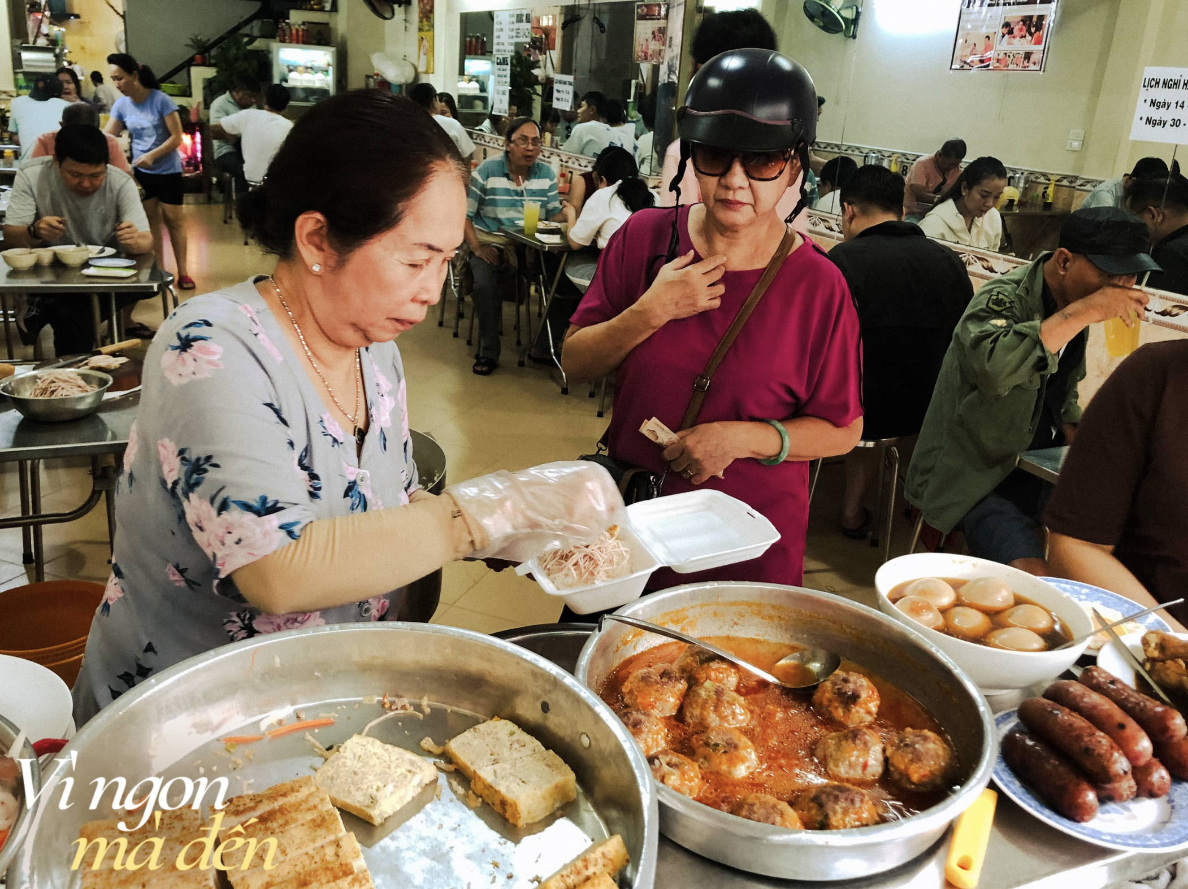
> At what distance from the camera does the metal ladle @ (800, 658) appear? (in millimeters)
approximately 1280 mm
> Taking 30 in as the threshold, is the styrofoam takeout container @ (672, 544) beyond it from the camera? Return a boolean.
true
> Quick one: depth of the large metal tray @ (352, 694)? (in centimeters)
approximately 114.6 cm
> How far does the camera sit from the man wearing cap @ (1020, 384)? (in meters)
approximately 2.382 m
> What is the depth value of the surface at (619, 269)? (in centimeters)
approximately 172.6 cm
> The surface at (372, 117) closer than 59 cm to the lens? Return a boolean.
false
